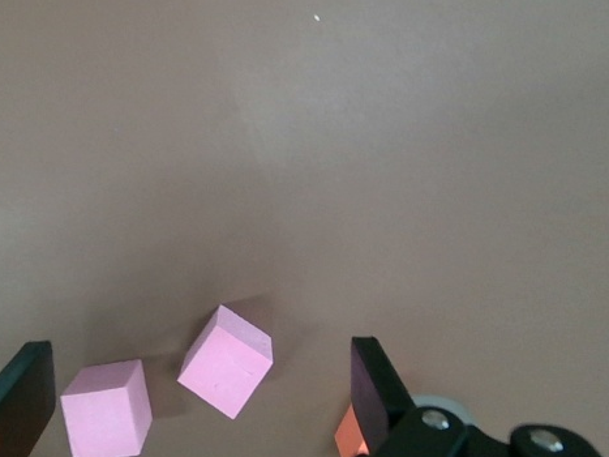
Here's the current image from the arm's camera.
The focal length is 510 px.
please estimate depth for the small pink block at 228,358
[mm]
436

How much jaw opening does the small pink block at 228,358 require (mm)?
64

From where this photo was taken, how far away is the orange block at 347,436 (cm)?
46.6

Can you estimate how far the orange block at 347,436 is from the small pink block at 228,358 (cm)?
14.3

